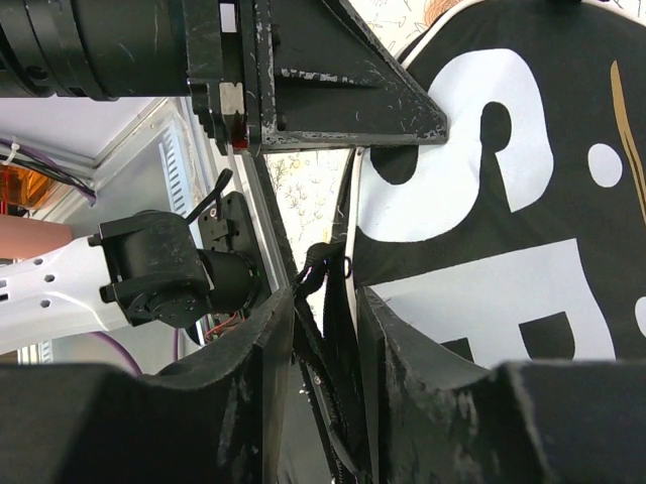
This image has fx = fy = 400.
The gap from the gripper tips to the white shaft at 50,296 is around 226 millimeters.
